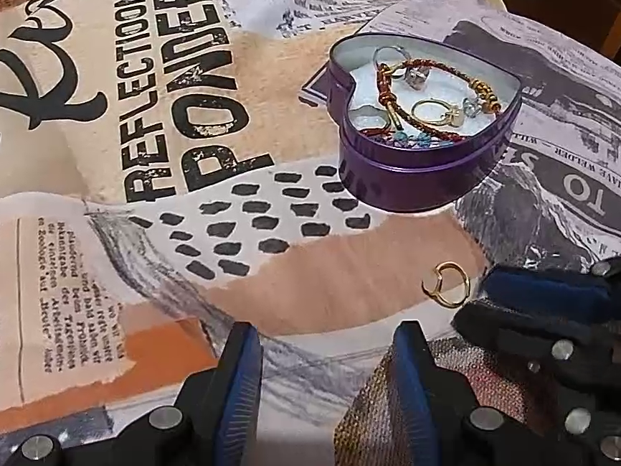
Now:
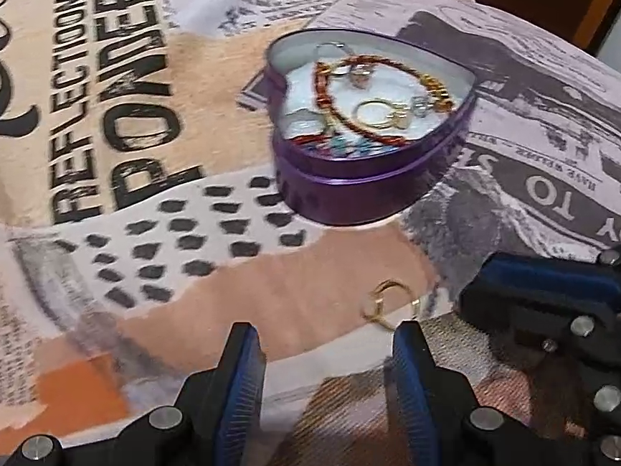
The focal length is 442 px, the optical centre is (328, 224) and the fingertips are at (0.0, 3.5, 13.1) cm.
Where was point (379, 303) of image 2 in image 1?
[440, 280]
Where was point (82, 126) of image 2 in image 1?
[152, 113]
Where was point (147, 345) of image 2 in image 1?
[229, 311]
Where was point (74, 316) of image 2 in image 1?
[156, 284]
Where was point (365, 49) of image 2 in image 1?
[419, 53]
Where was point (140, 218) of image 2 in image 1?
[214, 199]
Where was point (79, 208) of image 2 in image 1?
[152, 188]
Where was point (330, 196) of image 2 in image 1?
[392, 184]
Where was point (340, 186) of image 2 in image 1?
[404, 174]
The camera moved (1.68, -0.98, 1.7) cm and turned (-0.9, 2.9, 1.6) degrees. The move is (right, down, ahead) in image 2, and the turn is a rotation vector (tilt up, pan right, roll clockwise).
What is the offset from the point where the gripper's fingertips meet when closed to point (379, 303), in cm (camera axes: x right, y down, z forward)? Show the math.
Same point in image 1: (440, 280)
Lens distortion: small
Corrected for the turn = (440, 280) rotated by (0.9, -2.9, -1.6) degrees = (418, 270)
Parallax in x = 418 − 379 = 39 px
Pixels from centre = 418 − 328 = 90 px
Depth = (focal length × move right − pixels from centre × move ahead) ÷ parallax = (442 × 1.68 − 90 × 1.7) ÷ 39 = (742.56 − 153) ÷ 39 = 589.56 ÷ 39 = 15.1 cm
Right of the camera = (x − centre x) × depth ÷ focal length = (379 − 328) × 15.1 ÷ 442 = 1.7 cm
Down from the camera = (y − centre y) × depth ÷ focal length = (303 − 224) × 15.1 ÷ 442 = 2.7 cm
From the fingertips = (right, down, depth) − fingertips = (1.7, 2.7, 15.1) − (0.0, 3.5, 13.1) = (1.7, -0.8, 2.0) cm
If I closed now, would that point be between the fingertips? no
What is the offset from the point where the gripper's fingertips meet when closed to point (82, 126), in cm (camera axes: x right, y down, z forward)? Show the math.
Same point in image 1: (152, 113)
Lens distortion: too large to triangulate
Depth ≈ 18.7 cm
Right of the camera ≈ -11.9 cm
Down from the camera ≈ -4.8 cm
From the fingertips = (right, down, depth) − fingertips = (-11.9, -4.8, 18.7) − (0.0, 3.5, 13.1) = (-11.9, -8.3, 5.6) cm
If I closed now, would that point be between the fingertips? no
